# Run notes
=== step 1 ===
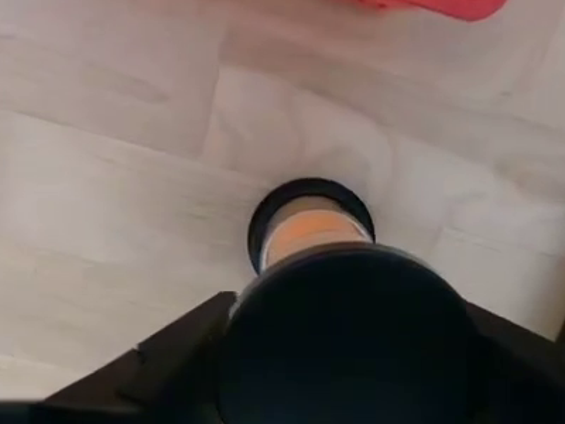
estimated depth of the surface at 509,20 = 16.0 cm
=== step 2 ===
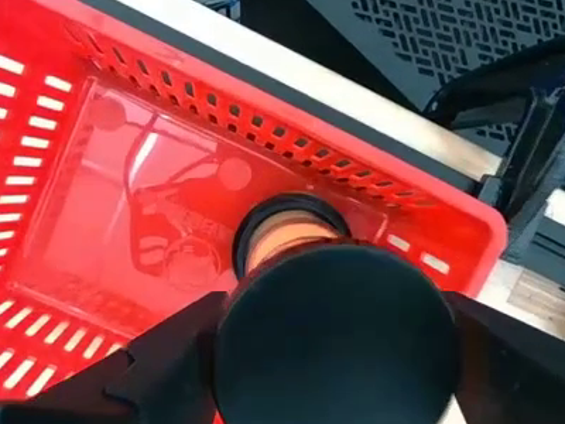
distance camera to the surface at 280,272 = 7.6 cm
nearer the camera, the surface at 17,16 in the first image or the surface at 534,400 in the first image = The surface at 534,400 in the first image
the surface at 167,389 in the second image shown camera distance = 6.7 cm
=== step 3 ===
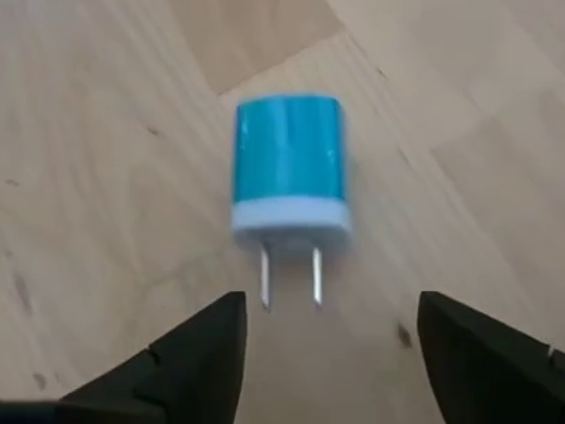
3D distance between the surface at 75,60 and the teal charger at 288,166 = 10.3 cm
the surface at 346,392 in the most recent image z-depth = 11.8 cm
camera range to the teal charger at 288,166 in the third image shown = 10.8 cm
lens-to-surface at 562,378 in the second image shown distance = 6.3 cm
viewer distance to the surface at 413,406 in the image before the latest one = 8.0 cm
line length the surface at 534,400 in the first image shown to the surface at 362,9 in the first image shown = 13.4 cm
